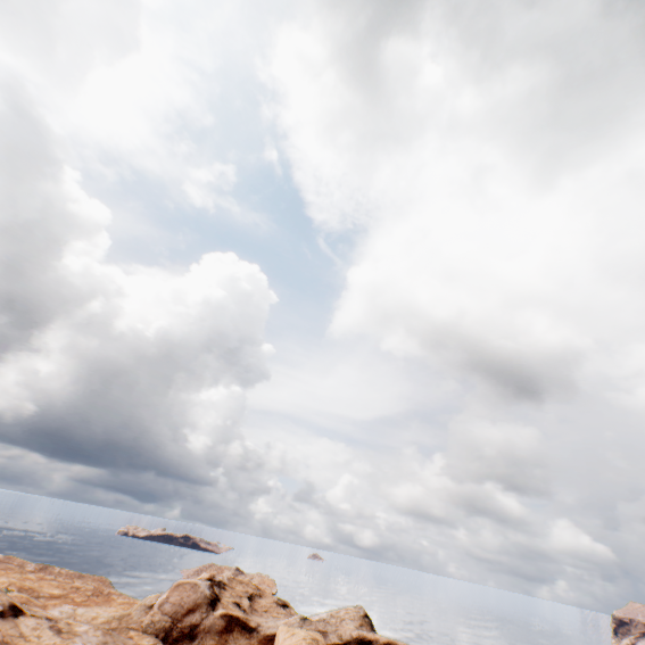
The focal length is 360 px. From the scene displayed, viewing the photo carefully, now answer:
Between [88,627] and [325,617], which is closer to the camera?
[88,627]

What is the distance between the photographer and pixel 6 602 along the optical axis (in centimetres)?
2426

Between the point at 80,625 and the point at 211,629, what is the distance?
41.8 feet

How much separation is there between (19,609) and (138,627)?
49.5ft

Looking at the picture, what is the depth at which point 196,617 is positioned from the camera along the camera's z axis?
3600cm

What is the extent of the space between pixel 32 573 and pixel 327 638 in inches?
1386

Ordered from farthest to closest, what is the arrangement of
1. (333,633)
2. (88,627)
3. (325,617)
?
(325,617) → (333,633) → (88,627)

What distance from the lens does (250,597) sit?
51419mm

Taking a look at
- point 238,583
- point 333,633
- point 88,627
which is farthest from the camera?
point 238,583

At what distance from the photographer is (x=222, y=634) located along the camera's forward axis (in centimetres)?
3461

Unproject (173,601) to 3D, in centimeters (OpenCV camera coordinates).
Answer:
(-1592, 2982, 3752)

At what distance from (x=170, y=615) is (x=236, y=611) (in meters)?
6.64

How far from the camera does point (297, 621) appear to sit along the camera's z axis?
122ft

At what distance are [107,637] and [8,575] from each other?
21.8m

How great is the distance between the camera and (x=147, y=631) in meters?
35.0

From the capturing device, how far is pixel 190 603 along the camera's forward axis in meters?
37.2

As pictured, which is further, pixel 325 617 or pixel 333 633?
pixel 325 617

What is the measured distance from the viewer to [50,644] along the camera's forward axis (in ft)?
75.0

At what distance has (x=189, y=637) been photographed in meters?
34.7

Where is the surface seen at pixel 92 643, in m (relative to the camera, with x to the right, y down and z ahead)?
(-16.97, 23.75, 25.80)

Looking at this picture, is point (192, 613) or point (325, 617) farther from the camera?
point (325, 617)

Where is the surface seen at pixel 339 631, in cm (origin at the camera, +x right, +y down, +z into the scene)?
(164, 3193, 3647)

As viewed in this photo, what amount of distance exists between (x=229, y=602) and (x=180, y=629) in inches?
265
